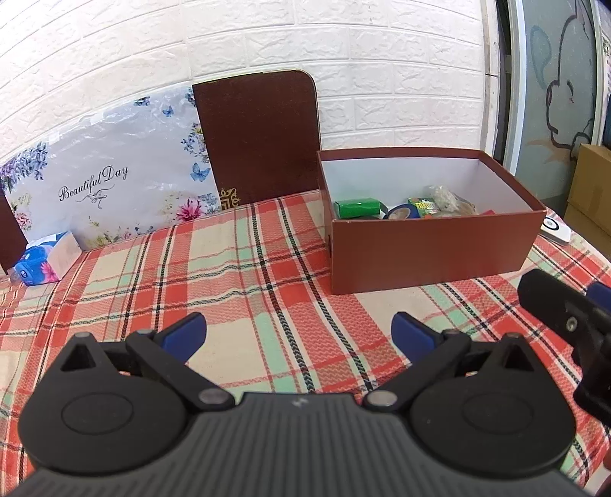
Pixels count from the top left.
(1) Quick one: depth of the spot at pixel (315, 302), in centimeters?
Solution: 32.2
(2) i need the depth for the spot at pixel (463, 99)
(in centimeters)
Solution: 54.5
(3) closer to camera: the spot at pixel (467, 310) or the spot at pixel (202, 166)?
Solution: spot at pixel (467, 310)
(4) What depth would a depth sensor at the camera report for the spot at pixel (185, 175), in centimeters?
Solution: 47.6
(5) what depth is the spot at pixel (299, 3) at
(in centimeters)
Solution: 37.1
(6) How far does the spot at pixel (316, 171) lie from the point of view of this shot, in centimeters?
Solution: 53.5
